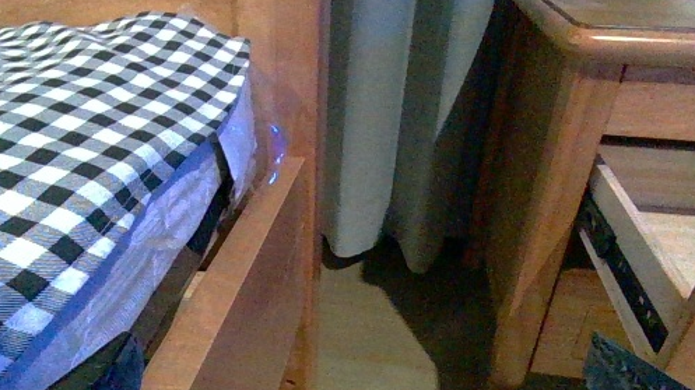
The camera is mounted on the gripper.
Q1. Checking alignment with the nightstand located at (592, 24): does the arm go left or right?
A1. To line up with the nightstand located at (592, 24), the gripper must shift right.

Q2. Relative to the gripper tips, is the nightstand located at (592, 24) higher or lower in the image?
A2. The nightstand located at (592, 24) is higher in the image.

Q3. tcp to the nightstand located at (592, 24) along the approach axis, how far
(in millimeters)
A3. In the gripper's forward direction, the gap from the tips to the nightstand located at (592, 24) measures 388mm.

